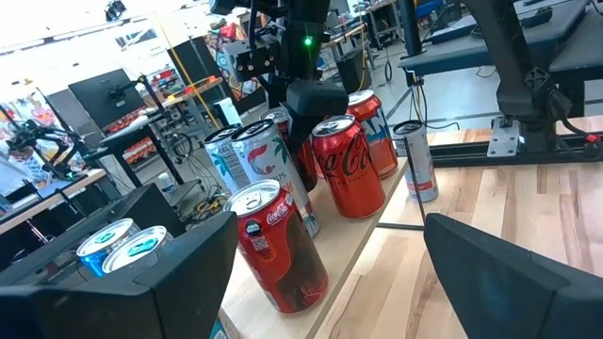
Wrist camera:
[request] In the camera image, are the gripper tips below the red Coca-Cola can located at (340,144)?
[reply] yes
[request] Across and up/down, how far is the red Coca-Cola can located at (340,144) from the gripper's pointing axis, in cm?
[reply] 3.0 right, then 3.3 down
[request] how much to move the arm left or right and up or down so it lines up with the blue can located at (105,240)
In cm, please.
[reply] 19.2 left, then 9.8 down
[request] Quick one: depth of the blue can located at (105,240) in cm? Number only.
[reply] 27.7
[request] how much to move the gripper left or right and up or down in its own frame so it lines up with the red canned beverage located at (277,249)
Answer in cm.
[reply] 3.3 left, then 9.3 down
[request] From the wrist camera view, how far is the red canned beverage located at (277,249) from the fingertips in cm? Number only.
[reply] 15.8
